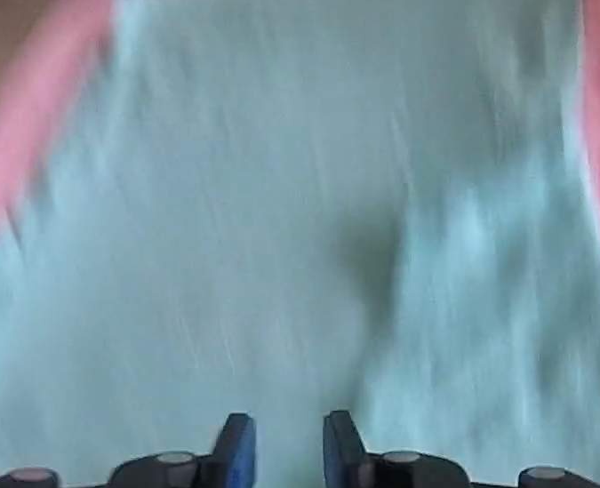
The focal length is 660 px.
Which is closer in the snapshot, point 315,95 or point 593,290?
point 593,290

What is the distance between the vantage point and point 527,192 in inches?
11.57

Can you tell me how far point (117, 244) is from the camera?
38.3 cm

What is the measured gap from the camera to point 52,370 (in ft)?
1.107

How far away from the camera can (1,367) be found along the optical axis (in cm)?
35.2

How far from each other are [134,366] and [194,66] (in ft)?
0.835

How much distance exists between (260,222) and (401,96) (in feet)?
0.371

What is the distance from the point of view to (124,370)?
32.1 cm

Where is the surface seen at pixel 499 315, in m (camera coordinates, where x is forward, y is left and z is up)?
(0.269, -0.083, -0.029)

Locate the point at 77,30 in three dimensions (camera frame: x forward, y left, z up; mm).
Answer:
(622, 223, 217)

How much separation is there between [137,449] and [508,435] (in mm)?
163

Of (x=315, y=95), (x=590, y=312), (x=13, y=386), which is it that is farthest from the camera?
(x=315, y=95)

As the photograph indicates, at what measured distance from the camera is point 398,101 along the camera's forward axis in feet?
1.243

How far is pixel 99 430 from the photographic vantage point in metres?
0.302

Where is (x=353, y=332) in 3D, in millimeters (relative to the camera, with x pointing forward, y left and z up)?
(290, -23, -39)

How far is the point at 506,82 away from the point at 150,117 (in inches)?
9.64

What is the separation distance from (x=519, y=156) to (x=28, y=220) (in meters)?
0.318

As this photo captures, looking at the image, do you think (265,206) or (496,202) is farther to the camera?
(265,206)

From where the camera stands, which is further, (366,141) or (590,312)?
(366,141)

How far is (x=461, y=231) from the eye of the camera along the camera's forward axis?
0.297 meters

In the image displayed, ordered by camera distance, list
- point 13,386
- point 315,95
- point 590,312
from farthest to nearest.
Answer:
point 315,95 → point 13,386 → point 590,312

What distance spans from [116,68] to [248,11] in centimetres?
11.9

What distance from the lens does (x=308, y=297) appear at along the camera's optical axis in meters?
0.312
